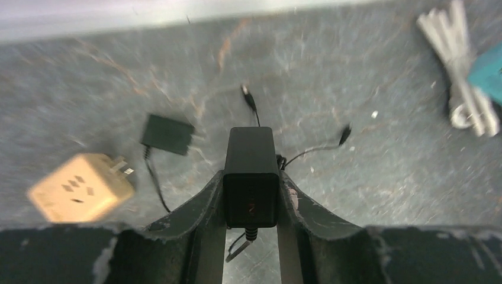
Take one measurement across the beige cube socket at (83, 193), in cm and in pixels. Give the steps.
Actual size ≈ 5.9 cm
Edge pixels: (63, 165), (101, 218)
Size in pixels = √((101 − 63)² + (218 − 165)²) = 65 px
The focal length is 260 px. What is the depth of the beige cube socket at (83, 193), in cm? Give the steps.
Distance = focal length × actual size / size in pixels = 260 × 5.9 / 65 = 23.6 cm
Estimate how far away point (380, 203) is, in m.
0.326
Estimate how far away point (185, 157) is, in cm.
29.8
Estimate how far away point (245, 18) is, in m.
0.316
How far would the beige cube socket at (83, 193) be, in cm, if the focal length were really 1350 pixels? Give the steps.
Distance = focal length × actual size / size in pixels = 1350 × 5.9 / 65 = 122.5 cm
